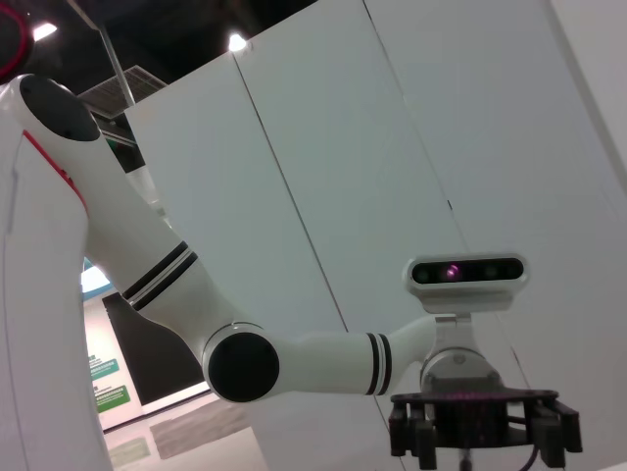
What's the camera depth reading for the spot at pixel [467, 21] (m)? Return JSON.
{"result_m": 1.33}

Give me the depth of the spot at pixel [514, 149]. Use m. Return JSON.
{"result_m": 1.29}

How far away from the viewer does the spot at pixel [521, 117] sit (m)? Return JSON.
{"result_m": 1.29}

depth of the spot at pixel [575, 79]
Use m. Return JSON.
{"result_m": 1.26}

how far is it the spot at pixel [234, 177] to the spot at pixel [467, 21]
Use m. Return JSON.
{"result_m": 0.65}

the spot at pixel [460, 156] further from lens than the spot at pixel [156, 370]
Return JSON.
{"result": false}

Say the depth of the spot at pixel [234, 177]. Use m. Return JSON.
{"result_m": 1.45}

